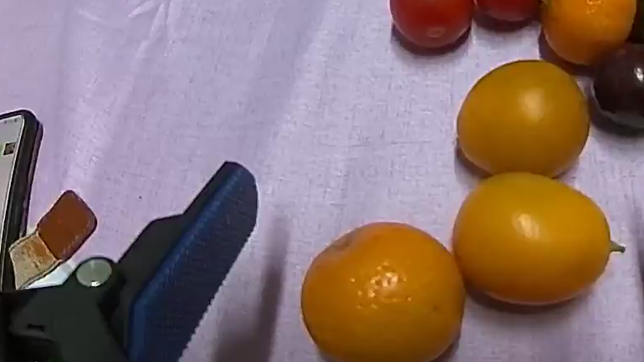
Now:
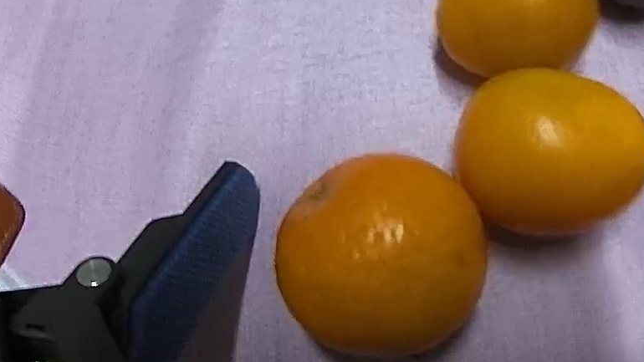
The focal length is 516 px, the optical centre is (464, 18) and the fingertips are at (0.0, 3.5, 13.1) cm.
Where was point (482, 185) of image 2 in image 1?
[469, 257]
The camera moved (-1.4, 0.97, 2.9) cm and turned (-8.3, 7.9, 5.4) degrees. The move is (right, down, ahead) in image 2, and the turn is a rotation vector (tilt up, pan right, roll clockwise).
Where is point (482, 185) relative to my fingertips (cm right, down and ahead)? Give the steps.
Match in image 1: (469, 257)
Lens distortion: noticeable, but triangulation still works here
With the camera's turn undone = (469, 257) rotated by (8.3, -7.9, -5.4) degrees = (417, 174)
Parallax in x = 417 - 482 = -65 px
Pixels from centre = 417 - 464 = -47 px
Depth = (focal length * move right - pixels from centre * move ahead) / parallax = (516 * (-1.4) - (-47) * 2.9) / (-65) = (-722.4 - (-136.3)) / (-65) = -586.1 / (-65) = 9.0 cm
Right of the camera = (x - centre x) * depth / focal length = (482 - 464) * 9.0 / 516 = 0.3 cm
Down from the camera = (y - centre y) * depth / focal length = (185 - 18) * 9.0 / 516 = 2.9 cm
From the fingertips = (right, down, depth) - fingertips = (0.3, 2.9, 9.0) - (0.0, 3.5, 13.1) = (0.3, -0.6, -4.1) cm
Would closing now pinch that exact spot? maybe
